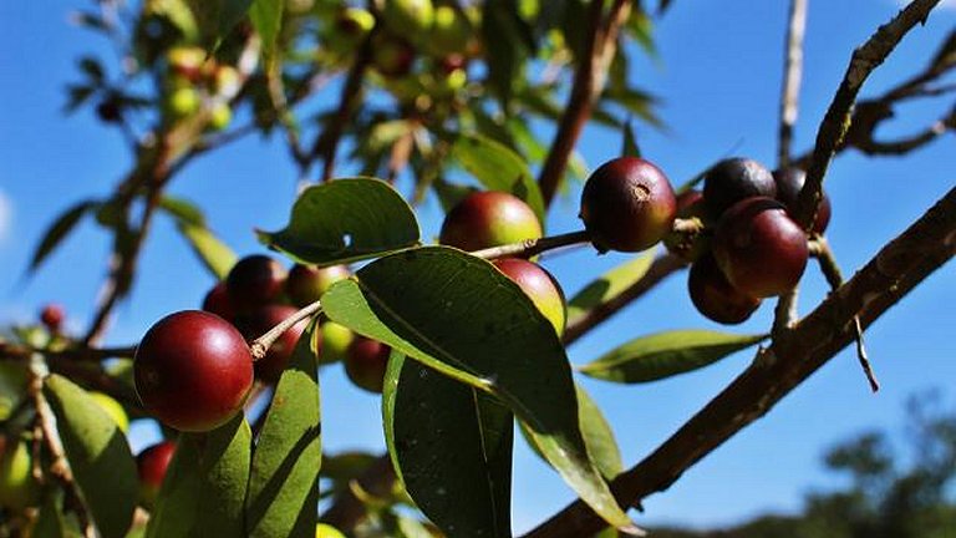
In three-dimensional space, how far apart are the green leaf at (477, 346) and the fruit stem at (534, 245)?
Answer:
About 55 mm.
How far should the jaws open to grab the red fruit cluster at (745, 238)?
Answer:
That'd be about 37 mm.
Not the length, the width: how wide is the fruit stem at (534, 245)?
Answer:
I'd say 3 mm.
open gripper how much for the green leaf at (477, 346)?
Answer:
35 mm, roughly.
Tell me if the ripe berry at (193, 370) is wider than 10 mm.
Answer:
yes
